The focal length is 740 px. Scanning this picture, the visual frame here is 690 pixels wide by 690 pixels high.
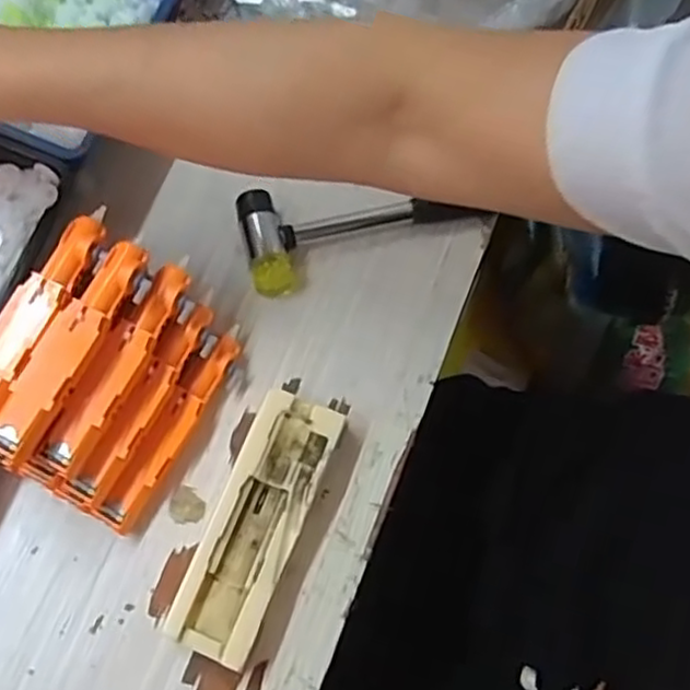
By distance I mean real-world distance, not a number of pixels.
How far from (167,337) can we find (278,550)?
12.4 cm

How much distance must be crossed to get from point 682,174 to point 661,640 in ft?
0.805

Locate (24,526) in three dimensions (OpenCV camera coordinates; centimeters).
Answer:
(-17.6, 9.9, 38.0)

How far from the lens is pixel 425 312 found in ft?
1.459

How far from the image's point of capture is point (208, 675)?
36.8 centimetres

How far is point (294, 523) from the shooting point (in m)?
0.377

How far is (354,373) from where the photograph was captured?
432mm

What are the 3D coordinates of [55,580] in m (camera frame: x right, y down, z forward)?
(-0.157, 0.126, 0.376)

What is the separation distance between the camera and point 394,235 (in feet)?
1.475

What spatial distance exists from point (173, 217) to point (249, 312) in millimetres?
77

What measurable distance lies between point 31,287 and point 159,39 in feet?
0.434

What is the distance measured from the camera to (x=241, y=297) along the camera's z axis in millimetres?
444

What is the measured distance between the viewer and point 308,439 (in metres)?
0.399

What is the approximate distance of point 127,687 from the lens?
362 millimetres

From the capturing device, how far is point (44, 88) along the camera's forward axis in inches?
12.22

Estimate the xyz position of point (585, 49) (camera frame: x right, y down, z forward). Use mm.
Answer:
(77, -98, 262)

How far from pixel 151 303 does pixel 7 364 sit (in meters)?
0.078
